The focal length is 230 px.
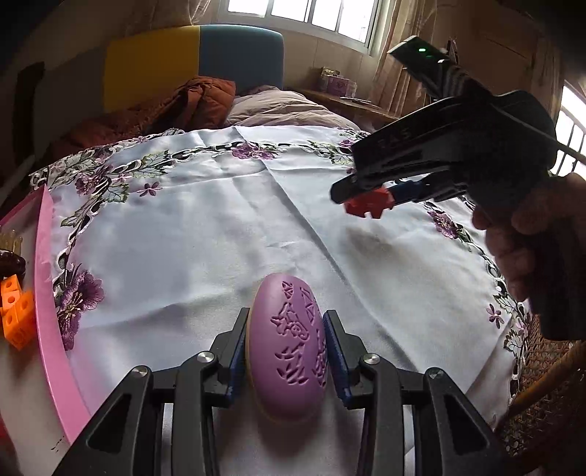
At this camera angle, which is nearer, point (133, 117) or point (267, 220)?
point (267, 220)

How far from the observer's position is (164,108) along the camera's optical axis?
46.1cm

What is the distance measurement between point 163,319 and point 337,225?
0.161m

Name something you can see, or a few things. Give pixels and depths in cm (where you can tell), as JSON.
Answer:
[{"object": "wicker chair", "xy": [541, 395]}, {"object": "pink tray", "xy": [48, 293]}, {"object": "purple oval case", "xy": [289, 351], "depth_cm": 8.7}, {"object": "pale embroidered tablecloth", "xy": [205, 227], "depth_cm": 17.0}, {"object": "red block", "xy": [366, 206], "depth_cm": 19.5}]

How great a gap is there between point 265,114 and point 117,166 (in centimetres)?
41.6

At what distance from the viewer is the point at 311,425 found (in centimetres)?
8.6

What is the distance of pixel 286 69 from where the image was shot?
0.971 m

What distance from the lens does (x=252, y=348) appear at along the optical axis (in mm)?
89

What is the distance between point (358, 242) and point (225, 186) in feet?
0.465

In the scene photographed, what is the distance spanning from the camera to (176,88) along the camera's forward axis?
506 mm

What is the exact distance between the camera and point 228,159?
10.35 inches

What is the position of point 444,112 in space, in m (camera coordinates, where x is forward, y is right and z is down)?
(0.071, 0.073, -0.067)

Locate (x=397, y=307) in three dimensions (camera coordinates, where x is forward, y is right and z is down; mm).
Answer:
(145, 79, 37)

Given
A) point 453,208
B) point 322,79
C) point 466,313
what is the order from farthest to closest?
1. point 322,79
2. point 453,208
3. point 466,313

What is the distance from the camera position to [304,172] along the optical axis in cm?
27.0

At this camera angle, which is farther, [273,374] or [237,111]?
[237,111]

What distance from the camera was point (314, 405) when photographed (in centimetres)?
8.0

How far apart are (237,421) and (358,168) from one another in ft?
0.491
